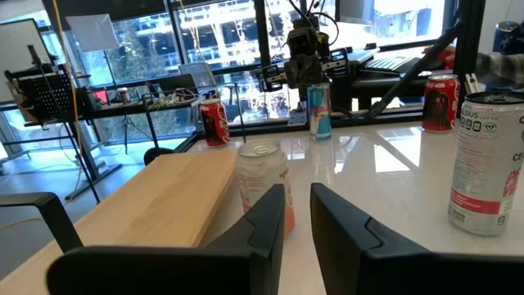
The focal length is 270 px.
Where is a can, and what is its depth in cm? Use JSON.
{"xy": [490, 144], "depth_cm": 26.2}
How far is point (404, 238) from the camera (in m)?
0.062
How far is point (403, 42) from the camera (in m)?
2.967
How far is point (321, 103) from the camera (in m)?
0.595
